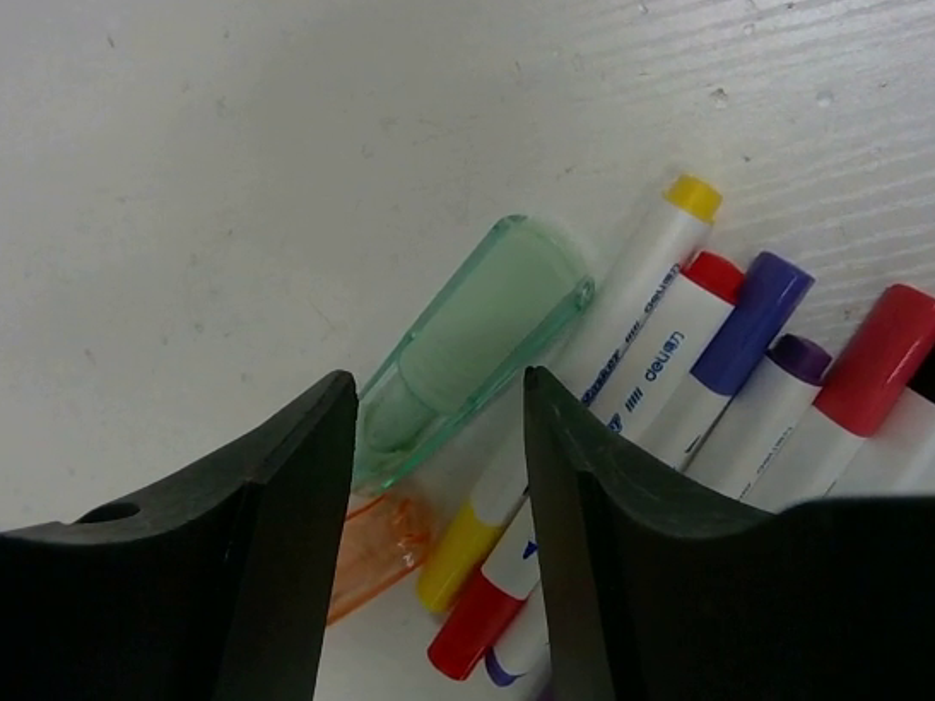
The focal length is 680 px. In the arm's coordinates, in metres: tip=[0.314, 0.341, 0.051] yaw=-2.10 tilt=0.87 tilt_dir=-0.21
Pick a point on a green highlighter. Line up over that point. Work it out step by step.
Green highlighter: pixel (477, 323)
Spot straight below the gripper: (454, 375)
Gap right in the image ≈ 0.006 m
Gap up in the image ≈ 0.012 m
Image right, in the arm's axes = (cos(yaw), sin(yaw)) = (cos(-2.10), sin(-2.10)) = (-0.505, -0.863)
Image up, in the arm's axes = (-sin(yaw), cos(yaw)) = (0.863, -0.505)
Move = gap right · image right + gap up · image up = 0.006 · (-0.505, -0.863) + 0.012 · (0.863, -0.505) = (0.007, -0.011) m
New position = tip + move = (0.314, 0.341) + (0.007, -0.011) = (0.321, 0.330) m
Length of the move = √(0.007² + (-0.011)²) = 0.013 m
Lined up already (within 0.02 m)? 0.013 < 0.02, so yes
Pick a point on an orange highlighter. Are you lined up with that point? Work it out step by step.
Orange highlighter: pixel (378, 551)
Spot straight below the gripper: (454, 375)
Gap right in the image ≈ -0.025 m
Gap up in the image ≈ -0.049 m
Image right, in the arm's axes = (cos(yaw), sin(yaw)) = (cos(-2.10), sin(-2.10)) = (-0.505, -0.863)
Image up, in the arm's axes = (-sin(yaw), cos(yaw)) = (0.863, -0.505)
Move = gap right · image right + gap up · image up = -0.025 · (-0.505, -0.863) + (-0.049) · (0.863, -0.505) = (-0.030, 0.046) m
New position = tip + move = (0.314, 0.341) + (-0.030, 0.046) = (0.284, 0.387) m
Length of the move = √((-0.030)² + 0.046²) = 0.055 m
Lined up (within 0.02 m)? 0.055 ≥ 0.02, so no
